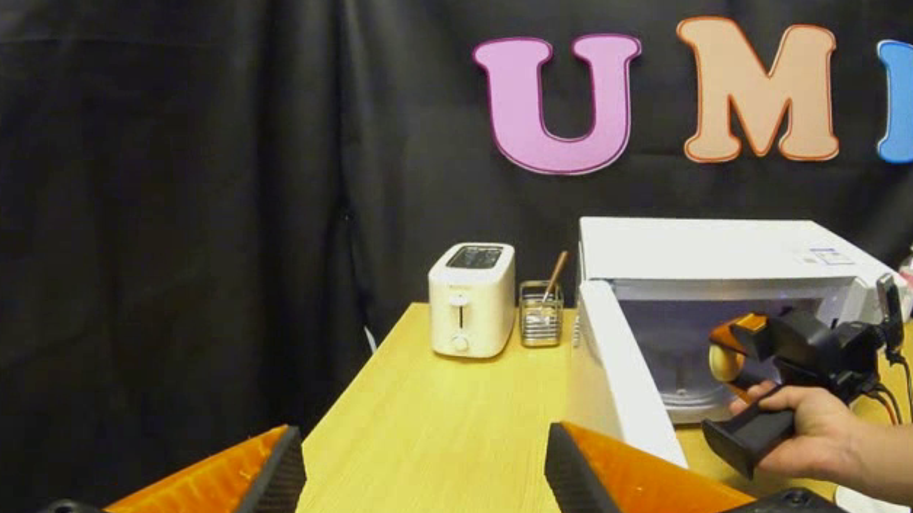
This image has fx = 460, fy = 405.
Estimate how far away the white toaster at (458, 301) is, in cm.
70.1
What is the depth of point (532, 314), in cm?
74.4
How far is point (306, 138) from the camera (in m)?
0.848
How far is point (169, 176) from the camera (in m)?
0.574
